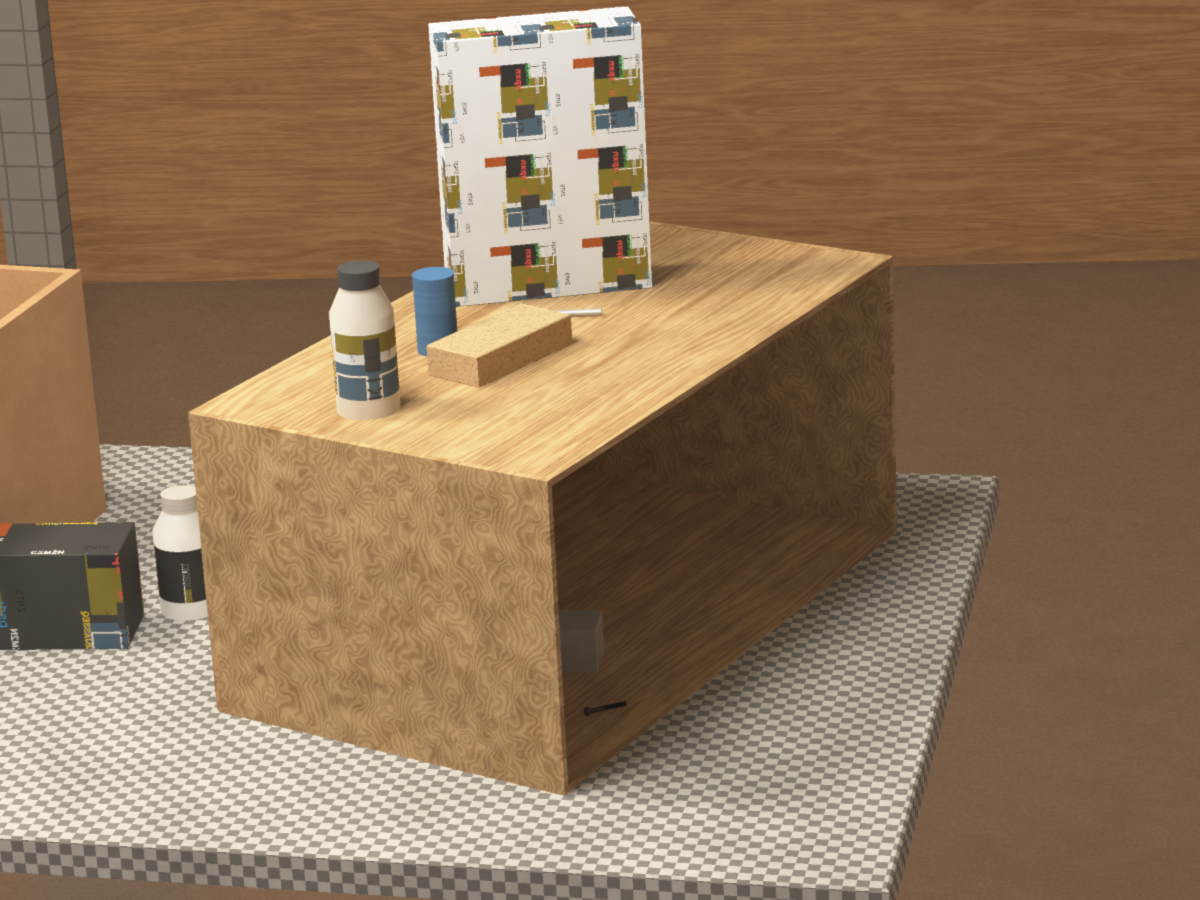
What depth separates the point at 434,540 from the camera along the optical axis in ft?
8.00

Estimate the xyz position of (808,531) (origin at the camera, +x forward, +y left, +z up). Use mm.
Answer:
(2865, -173, -68)

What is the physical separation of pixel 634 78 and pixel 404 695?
521mm

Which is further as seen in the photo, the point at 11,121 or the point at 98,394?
the point at 98,394

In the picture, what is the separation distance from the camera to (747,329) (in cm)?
263.4

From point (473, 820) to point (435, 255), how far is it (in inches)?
132.65

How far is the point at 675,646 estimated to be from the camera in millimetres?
2668

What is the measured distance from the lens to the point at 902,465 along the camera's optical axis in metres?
4.88

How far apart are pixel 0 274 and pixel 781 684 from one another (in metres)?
0.79

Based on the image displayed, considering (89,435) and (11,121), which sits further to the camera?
(11,121)

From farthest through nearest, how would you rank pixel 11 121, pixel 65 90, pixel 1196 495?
pixel 65 90 → pixel 1196 495 → pixel 11 121

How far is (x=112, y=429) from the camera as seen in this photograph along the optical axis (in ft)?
16.93

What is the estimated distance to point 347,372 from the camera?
8.142 ft

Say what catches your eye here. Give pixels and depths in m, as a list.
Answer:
- cube (581,639): 2.623 m

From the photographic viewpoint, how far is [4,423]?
280.0 cm

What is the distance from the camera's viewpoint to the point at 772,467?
9.530 ft

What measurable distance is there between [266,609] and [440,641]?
155 millimetres

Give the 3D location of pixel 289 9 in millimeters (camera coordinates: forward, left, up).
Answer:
(5600, 504, 715)
